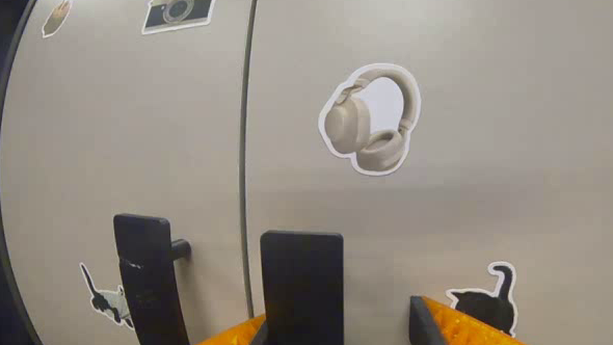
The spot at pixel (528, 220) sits 128 millimetres from the camera.
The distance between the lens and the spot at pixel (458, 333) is 102 millimetres.
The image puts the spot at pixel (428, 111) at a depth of 138 millimetres.
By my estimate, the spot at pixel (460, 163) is 136 millimetres from the camera.
